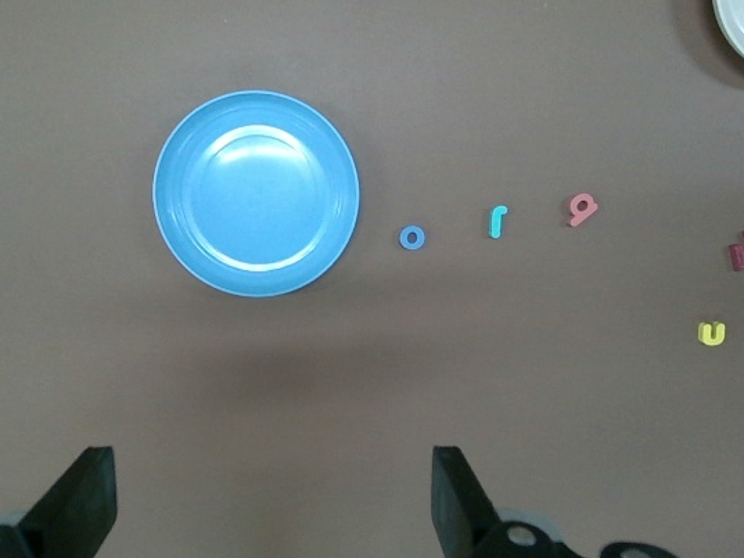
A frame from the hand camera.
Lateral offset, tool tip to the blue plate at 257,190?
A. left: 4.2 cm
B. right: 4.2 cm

A

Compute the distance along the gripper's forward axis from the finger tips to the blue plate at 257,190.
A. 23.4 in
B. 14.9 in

B

